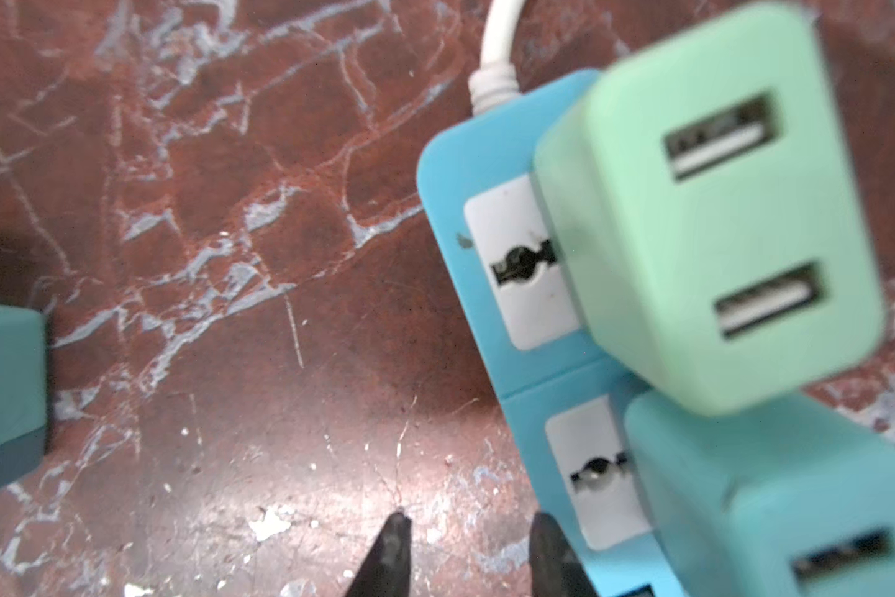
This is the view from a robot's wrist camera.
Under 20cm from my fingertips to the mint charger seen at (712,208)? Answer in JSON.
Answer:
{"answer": true}
